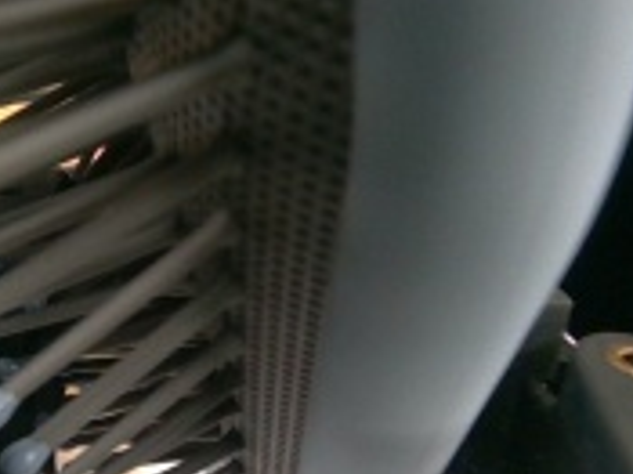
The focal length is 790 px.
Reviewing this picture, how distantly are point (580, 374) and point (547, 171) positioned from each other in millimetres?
36

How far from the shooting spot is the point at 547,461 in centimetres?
8.9

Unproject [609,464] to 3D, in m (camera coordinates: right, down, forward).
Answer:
(0.026, 0.021, 0.075)

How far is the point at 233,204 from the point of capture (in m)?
0.07

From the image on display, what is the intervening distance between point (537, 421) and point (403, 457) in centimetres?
1.9

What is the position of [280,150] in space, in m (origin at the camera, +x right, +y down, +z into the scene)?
(-0.003, -0.006, 0.060)

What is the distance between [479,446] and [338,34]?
0.195ft

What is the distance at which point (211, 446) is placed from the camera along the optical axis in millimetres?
89

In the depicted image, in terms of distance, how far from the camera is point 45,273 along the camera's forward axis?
0.06 meters

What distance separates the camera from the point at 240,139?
0.06m

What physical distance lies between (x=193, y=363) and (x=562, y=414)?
0.04 m

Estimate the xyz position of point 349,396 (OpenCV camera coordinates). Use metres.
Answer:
(0.003, 0.014, 0.072)

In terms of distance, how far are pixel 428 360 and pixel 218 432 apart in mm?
31

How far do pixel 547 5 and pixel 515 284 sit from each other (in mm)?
21

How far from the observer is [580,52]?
0.05 m

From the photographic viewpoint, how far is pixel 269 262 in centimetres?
6.7

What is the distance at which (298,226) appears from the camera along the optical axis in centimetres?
6.3

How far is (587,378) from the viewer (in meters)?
0.08
